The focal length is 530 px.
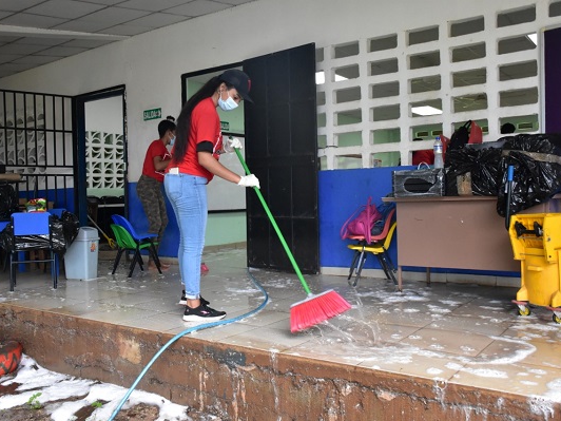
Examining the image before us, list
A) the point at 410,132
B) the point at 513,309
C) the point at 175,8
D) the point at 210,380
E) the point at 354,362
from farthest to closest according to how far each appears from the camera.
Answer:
the point at 175,8 > the point at 410,132 > the point at 513,309 > the point at 210,380 > the point at 354,362

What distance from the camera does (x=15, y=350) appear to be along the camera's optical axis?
370 cm

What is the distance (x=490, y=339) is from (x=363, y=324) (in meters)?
0.72

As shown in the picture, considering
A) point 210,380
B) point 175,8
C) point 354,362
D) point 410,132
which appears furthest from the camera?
point 175,8

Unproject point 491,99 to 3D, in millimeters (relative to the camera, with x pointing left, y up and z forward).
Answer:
(-1697, 889, 4296)

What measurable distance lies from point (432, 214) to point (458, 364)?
5.58ft

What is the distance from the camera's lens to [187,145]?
3.29m

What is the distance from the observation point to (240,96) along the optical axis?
337 cm

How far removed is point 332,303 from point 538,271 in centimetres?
123

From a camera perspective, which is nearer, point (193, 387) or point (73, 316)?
point (193, 387)

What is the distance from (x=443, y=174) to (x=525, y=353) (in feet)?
5.35

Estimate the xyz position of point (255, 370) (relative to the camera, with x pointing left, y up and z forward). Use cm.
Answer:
(13, -82, 269)

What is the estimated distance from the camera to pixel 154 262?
570 centimetres

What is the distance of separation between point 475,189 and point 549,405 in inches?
79.4

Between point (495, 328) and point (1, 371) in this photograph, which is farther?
point (1, 371)

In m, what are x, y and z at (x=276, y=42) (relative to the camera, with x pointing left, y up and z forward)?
(0.04, 1.71, 5.41)

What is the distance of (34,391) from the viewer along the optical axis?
3325mm

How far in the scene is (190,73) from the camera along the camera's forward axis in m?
6.16

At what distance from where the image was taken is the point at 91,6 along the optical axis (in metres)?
5.62

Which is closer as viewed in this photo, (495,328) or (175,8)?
(495,328)

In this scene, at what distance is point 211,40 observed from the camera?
5959 millimetres

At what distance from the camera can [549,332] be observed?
9.51ft

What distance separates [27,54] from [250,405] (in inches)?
261
